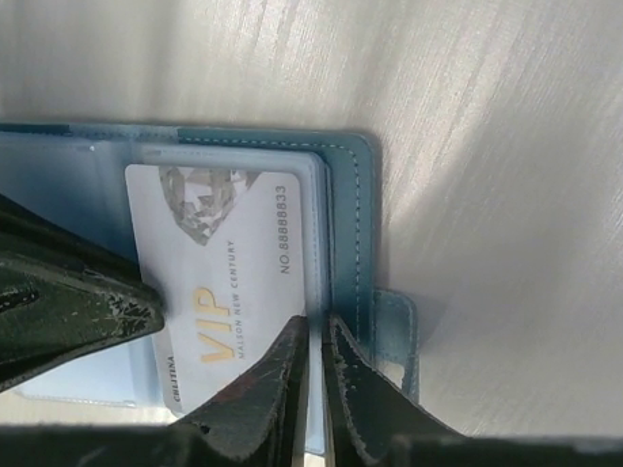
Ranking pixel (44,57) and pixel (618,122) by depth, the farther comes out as pixel (44,57).
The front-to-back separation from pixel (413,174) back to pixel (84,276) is 2.3 cm.
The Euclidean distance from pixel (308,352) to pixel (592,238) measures 7.2 cm.
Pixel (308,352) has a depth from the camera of 13.6 cm.
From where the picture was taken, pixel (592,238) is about 11.2 cm away.
